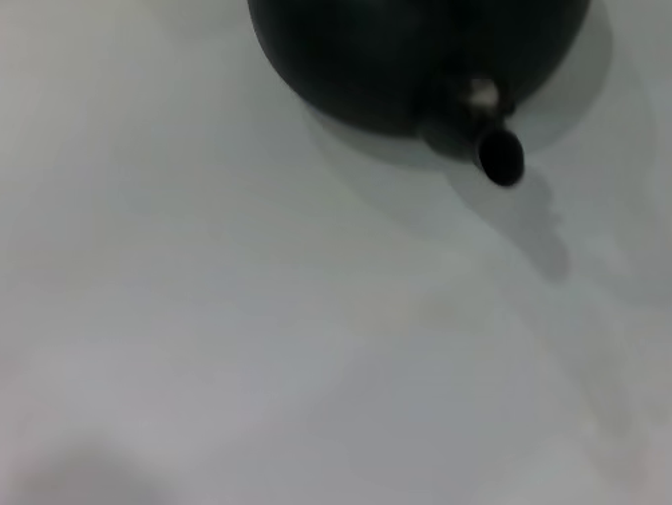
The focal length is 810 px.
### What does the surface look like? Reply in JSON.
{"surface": "plain, pale grey-white"}

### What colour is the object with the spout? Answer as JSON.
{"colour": "black"}

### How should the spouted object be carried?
Keep it upright and level.

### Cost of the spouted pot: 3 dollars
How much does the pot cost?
The pot costs 3 dollars.

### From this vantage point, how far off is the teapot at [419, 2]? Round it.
Maybe 26 centimeters.

